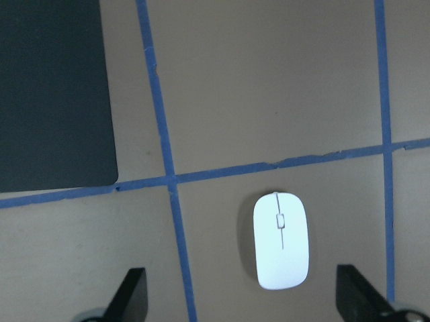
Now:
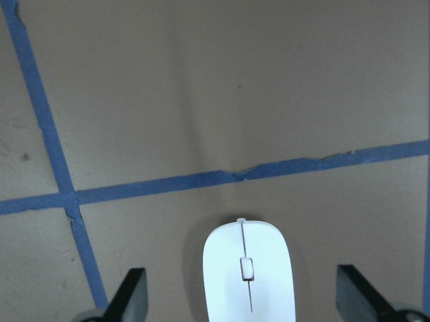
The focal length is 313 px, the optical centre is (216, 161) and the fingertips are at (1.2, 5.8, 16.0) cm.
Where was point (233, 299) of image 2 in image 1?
[271, 240]
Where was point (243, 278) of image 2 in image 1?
[278, 227]
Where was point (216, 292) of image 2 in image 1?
[261, 236]
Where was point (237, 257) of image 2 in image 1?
[274, 213]
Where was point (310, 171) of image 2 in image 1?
[316, 163]
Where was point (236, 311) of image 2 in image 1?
[272, 249]
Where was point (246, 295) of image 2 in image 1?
[280, 238]
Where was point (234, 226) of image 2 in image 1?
[272, 195]
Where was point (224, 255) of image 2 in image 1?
[266, 213]
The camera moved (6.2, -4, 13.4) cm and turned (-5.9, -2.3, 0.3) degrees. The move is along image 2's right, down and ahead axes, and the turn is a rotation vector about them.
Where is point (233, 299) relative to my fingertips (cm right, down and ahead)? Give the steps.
In image 1: (271, 240)
Lens distortion: small
Corrected for the turn = (271, 240) rotated by (5.9, 2.3, -0.3) degrees = (283, 207)
Shift in y = 207 - 299 = -92 px
Pixels from centre = 207 - 161 = 46 px
Depth = (focal length · move down - pixels from centre · move ahead) / shift = (313 · (-4) - 46 · 13.4) / (-92) = (-1252 - 616.4) / (-92) = -1868.4 / (-92) = 20.3 cm
Right of the camera = (x - centre x) · depth / focal length = (233 - 216) · 20.3 / 313 = 1.1 cm
Down from the camera = (y - centre y) · depth / focal length = (299 - 161) · 20.3 / 313 = 9.0 cm
Offset = (right, down, depth) - fingertips = (1.1, 9.0, 20.3) - (1.2, 5.8, 16.0) = (-0.1, 3.2, 4.3) cm
Between the fingers? no
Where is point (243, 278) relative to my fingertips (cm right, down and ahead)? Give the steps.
In image 1: (278, 227)
Lens distortion: small
Corrected for the turn = (278, 227) rotated by (5.9, 2.3, -0.3) degrees = (290, 194)
Shift in y = 194 - 278 = -84 px
Pixels from centre = 194 - 161 = 33 px
Depth = (focal length · move down - pixels from centre · move ahead) / shift = (313 · (-4) - 33 · 13.4) / (-84) = (-1252 - 442.2) / (-84) = -1694.2 / (-84) = 20.2 cm
Right of the camera = (x - centre x) · depth / focal length = (243 - 216) · 20.2 / 313 = 1.7 cm
Down from the camera = (y - centre y) · depth / focal length = (278 - 161) · 20.2 / 313 = 7.6 cm
Offset = (right, down, depth) - fingertips = (1.7, 7.6, 20.2) - (1.2, 5.8, 16.0) = (0.5, 1.8, 4.2) cm
Between the fingers? no
